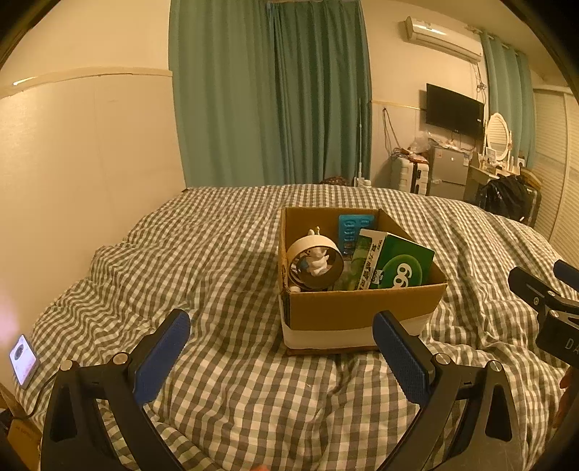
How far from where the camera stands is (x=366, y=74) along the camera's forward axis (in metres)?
1.57

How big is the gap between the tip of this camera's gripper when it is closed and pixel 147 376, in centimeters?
8.6

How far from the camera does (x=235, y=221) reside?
55.8 cm

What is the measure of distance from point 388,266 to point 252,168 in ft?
4.71

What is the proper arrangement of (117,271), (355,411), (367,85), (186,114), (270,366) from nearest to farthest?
(355,411) → (270,366) → (117,271) → (186,114) → (367,85)

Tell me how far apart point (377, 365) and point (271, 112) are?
2.14 m

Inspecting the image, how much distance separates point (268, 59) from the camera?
157.4cm

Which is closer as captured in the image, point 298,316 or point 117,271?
point 298,316

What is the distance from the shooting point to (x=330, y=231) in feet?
1.29

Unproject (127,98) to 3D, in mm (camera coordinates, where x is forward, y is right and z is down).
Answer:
(423, -451, -437)

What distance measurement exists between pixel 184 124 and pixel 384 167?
1.94 meters

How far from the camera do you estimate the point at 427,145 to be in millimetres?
1590

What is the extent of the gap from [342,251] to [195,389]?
322 mm

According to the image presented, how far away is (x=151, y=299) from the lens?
13.79 inches

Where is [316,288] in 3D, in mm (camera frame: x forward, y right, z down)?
(333, 54, 62)

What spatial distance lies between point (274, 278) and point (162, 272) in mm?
222

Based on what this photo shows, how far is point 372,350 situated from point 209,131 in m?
1.16

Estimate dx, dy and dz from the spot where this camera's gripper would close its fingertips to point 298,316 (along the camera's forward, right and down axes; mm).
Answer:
(77, 17, 31)

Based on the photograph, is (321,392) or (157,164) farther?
(157,164)

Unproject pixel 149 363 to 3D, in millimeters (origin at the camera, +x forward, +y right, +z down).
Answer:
(63, -48, 42)

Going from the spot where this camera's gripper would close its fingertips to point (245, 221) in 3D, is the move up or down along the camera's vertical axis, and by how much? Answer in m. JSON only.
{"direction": "up", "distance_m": 0.100}

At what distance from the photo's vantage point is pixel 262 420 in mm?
177

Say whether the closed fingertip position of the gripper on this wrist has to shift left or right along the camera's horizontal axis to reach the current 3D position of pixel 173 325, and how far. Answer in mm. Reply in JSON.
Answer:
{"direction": "left", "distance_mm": 47}

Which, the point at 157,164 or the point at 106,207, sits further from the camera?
the point at 157,164

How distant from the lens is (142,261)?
40.3cm

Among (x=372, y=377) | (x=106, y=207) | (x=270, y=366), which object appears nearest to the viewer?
(x=372, y=377)

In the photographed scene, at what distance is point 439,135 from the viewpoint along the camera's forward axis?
5.278 feet
